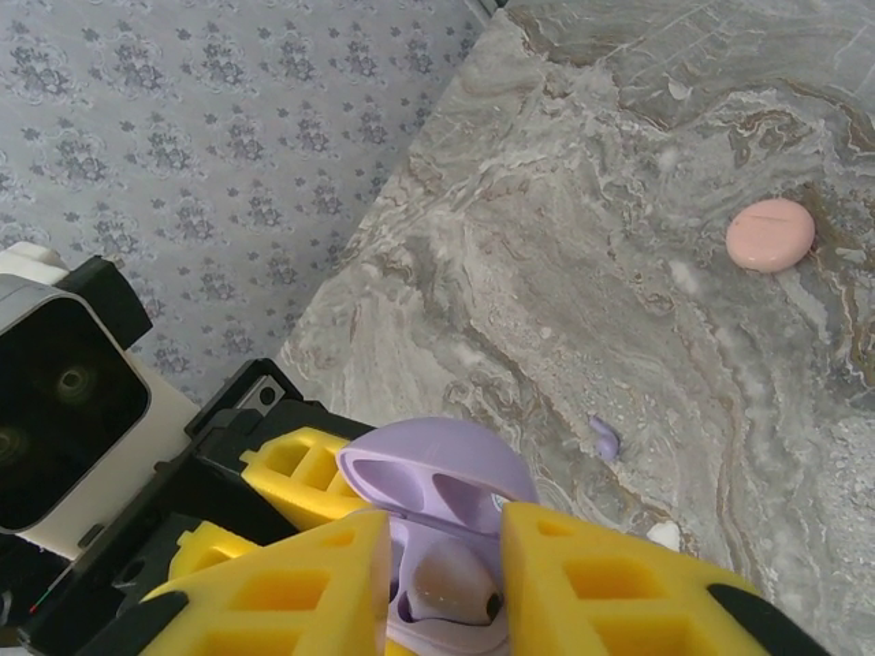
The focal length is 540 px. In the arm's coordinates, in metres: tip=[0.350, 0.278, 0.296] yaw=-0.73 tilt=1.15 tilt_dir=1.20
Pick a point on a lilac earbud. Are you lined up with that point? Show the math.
Lilac earbud: pixel (450, 586)
Where the gripper would land if lowered straight down: (478, 539)
Error right in the picture ≈ -0.005 m
Error up in the picture ≈ -0.007 m
Picture right, in the arm's axes = (cos(yaw), sin(yaw)) = (cos(-0.73), sin(-0.73)) = (0.745, -0.667)
Picture up, in the arm's axes = (-sin(yaw), cos(yaw)) = (0.667, 0.745)
Move = error right × picture right + error up × picture up = -0.005 × (0.745, -0.667) + (-0.007) × (0.667, 0.745) = (-0.008, -0.002) m
Goal = tip + move = (0.350, 0.278) + (-0.008, -0.002) = (0.342, 0.276) m
Distance to move = √((-0.008)² + (-0.002)²) = 0.008 m
Lined up (within 0.02 m)? 0.008 < 0.02, so yes
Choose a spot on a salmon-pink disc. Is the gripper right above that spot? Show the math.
Salmon-pink disc: pixel (769, 233)
Where the gripper would land if lowered straight down: (478, 539)
Error right in the picture ≈ 0.070 m
Error up in the picture ≈ 0.211 m
Picture right, in the arm's axes = (cos(yaw), sin(yaw)) = (cos(-0.73), sin(-0.73)) = (0.745, -0.667)
Picture up, in the arm's axes = (-sin(yaw), cos(yaw)) = (0.667, 0.745)
Move = error right × picture right + error up × picture up = 0.070 × (0.745, -0.667) + 0.211 × (0.667, 0.745) = (0.193, 0.111) m
Goal = tip + move = (0.350, 0.278) + (0.193, 0.111) = (0.543, 0.389) m
Distance to move = √(0.193² + 0.111²) = 0.223 m
Lined up (within 0.02 m)? 0.223 ≥ 0.02, so no
